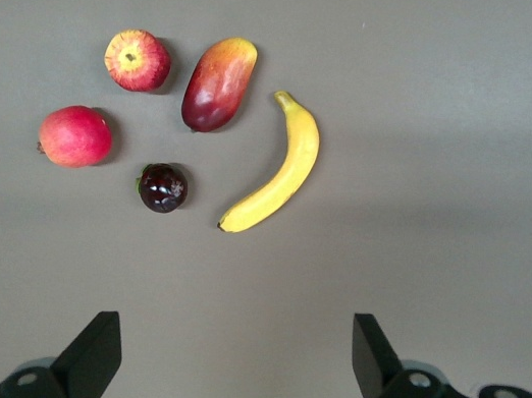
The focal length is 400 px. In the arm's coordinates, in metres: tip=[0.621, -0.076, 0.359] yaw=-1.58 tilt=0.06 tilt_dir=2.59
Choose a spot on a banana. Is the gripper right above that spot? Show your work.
Banana: pixel (265, 201)
Spot straight below the gripper: (261, 198)
Error right in the picture ≈ 0.006 m
Error up in the picture ≈ -0.004 m
Picture right, in the arm's axes = (cos(yaw), sin(yaw)) = (cos(-1.58), sin(-1.58)) = (-0.009, -1.000)
Picture up, in the arm's axes = (-sin(yaw), cos(yaw)) = (1.000, -0.009)
Move = error right · picture right + error up · picture up = 0.006 · (-0.009, -1.000) + (-0.004) · (1.000, -0.009) = (-0.004, -0.006) m
New position = tip + move = (0.621, -0.076) + (-0.004, -0.006) = (0.617, -0.082) m
Length of the move = √((-0.004)² + (-0.006)²) = 0.007 m
Lined up (within 0.02 m)? 0.007 < 0.02, so yes
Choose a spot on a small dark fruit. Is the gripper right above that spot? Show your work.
Small dark fruit: pixel (161, 182)
Spot straight below the gripper: (261, 198)
Error right in the picture ≈ -0.118 m
Error up in the picture ≈ 0.023 m
Picture right, in the arm's axes = (cos(yaw), sin(yaw)) = (cos(-1.58), sin(-1.58)) = (-0.009, -1.000)
Picture up, in the arm's axes = (-sin(yaw), cos(yaw)) = (1.000, -0.009)
Move = error right · picture right + error up · picture up = -0.118 · (-0.009, -1.000) + 0.023 · (1.000, -0.009) = (0.024, 0.118) m
New position = tip + move = (0.621, -0.076) + (0.024, 0.118) = (0.645, 0.042) m
Length of the move = √(0.024² + 0.118²) = 0.120 m
Lined up (within 0.02 m)? 0.120 ≥ 0.02, so no
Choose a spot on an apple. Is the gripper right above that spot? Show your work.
Apple: pixel (137, 58)
Spot straight below the gripper: (261, 198)
Error right in the picture ≈ -0.133 m
Error up in the picture ≈ 0.165 m
Picture right, in the arm's axes = (cos(yaw), sin(yaw)) = (cos(-1.58), sin(-1.58)) = (-0.009, -1.000)
Picture up, in the arm's axes = (-sin(yaw), cos(yaw)) = (1.000, -0.009)
Move = error right · picture right + error up · picture up = -0.133 · (-0.009, -1.000) + 0.165 · (1.000, -0.009) = (0.166, 0.132) m
New position = tip + move = (0.621, -0.076) + (0.166, 0.132) = (0.787, 0.056) m
Length of the move = √(0.166² + 0.132²) = 0.212 m
Lined up (within 0.02 m)? 0.212 ≥ 0.02, so no
